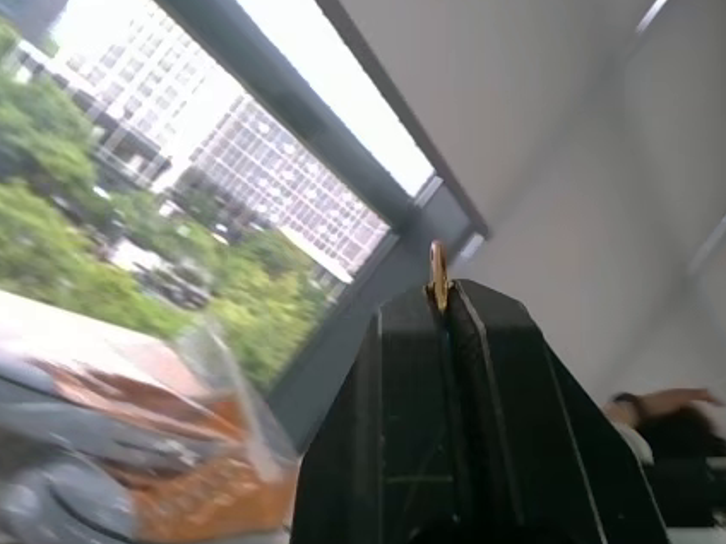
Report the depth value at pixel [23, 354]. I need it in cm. 42.6
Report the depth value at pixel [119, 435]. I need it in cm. 44.2
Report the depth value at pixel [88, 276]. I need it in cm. 110.7
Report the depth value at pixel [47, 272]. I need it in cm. 107.4
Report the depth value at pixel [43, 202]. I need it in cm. 103.0
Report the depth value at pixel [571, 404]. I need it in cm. 6.7
